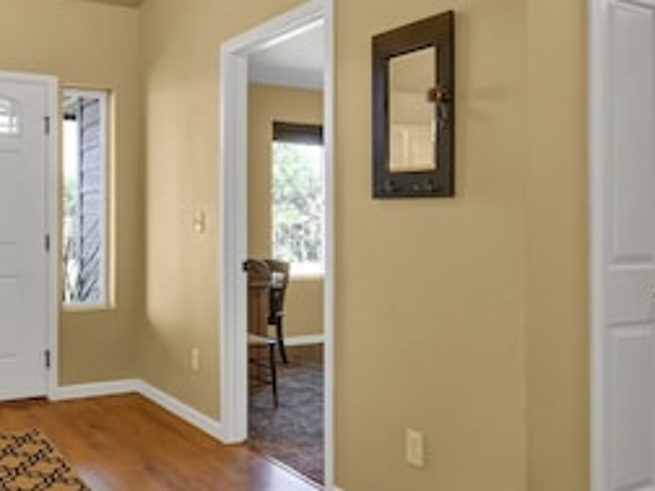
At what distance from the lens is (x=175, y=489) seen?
3.10m

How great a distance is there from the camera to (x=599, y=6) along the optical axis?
8.09 ft

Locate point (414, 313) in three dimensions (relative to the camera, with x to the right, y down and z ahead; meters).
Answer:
(0.28, 0.24, 2.70)

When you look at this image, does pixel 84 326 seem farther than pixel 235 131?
Yes

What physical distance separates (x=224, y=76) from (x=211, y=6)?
18.1 inches

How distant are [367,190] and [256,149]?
355 cm

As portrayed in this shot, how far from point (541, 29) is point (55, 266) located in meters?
3.21

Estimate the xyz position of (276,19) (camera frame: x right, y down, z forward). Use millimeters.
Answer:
(-270, -1103, 3255)

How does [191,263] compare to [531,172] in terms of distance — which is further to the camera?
[191,263]

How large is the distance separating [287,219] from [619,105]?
13.6ft

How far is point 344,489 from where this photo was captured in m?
3.04

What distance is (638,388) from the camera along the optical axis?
2.80 metres

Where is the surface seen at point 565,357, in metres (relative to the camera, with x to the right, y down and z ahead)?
(0.71, 0.34, 2.48)

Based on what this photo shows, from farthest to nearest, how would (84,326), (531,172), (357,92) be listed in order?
1. (84,326)
2. (357,92)
3. (531,172)

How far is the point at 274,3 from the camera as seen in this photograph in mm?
3298

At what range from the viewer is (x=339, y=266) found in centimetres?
300

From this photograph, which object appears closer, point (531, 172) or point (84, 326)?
point (531, 172)

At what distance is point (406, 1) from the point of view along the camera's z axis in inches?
104

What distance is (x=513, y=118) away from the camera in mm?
2338

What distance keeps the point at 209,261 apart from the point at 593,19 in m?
2.21

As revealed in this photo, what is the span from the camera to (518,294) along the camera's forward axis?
234cm

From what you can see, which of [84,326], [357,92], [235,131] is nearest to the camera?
[357,92]

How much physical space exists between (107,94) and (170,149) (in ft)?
2.46
